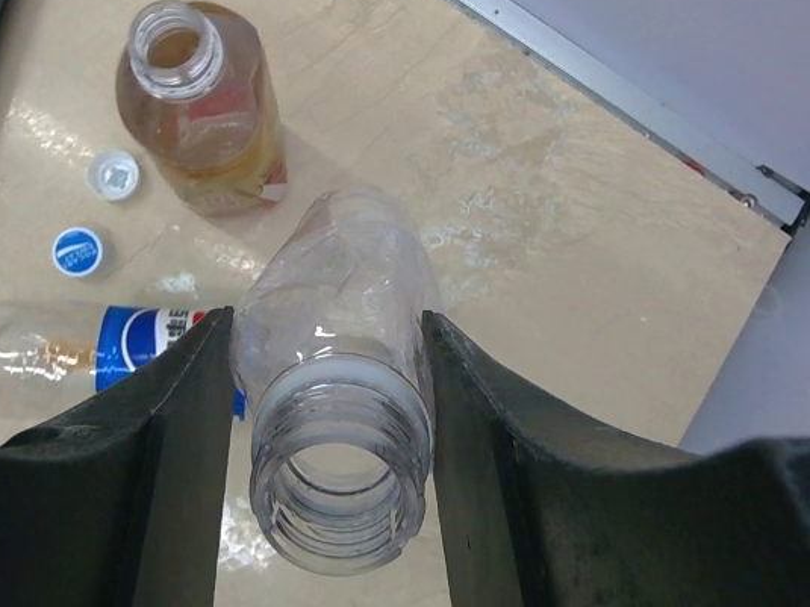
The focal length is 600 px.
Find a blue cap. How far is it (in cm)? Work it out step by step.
Pixel: (77, 247)
Edges: (52, 252), (102, 252)
Span in the image = 102 − 52 = 50 px
True span ≈ 2.8 cm
Depth = focal length × true span ÷ span in the image = 600 × 2.8 ÷ 50 = 33.6 cm
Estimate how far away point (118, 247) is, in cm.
35.9
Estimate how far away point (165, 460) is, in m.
0.079
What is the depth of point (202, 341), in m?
0.117
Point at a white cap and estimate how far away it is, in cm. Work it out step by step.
Pixel: (115, 171)
Edges: (113, 150), (113, 200)
Span in the image = 200 − 150 = 50 px
True span ≈ 3.0 cm
Depth = focal length × true span ÷ span in the image = 600 × 3.0 ÷ 50 = 36.0 cm
